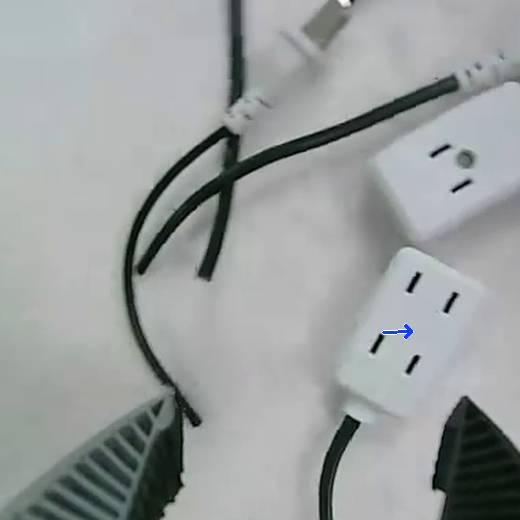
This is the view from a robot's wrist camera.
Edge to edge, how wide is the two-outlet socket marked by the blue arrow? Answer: About 3.0 cm
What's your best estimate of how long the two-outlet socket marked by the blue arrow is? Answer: About 4.9 cm
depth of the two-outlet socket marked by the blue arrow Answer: About 19.3 cm
